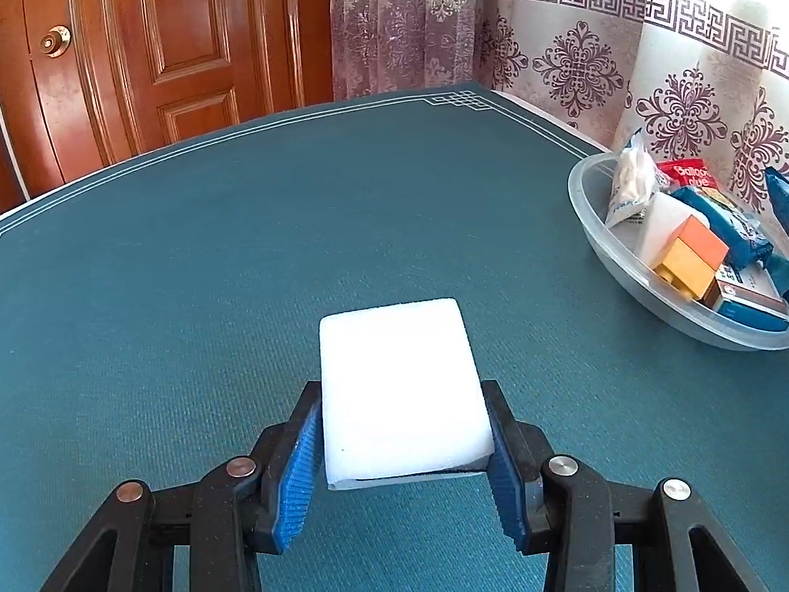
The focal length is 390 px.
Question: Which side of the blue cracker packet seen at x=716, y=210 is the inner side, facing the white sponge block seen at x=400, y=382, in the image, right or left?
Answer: left

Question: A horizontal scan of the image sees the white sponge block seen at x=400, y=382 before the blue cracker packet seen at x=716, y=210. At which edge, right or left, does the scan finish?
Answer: right

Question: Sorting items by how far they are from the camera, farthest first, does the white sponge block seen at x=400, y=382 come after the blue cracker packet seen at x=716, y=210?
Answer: yes

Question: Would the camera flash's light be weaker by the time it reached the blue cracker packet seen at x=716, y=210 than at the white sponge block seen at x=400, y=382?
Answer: yes

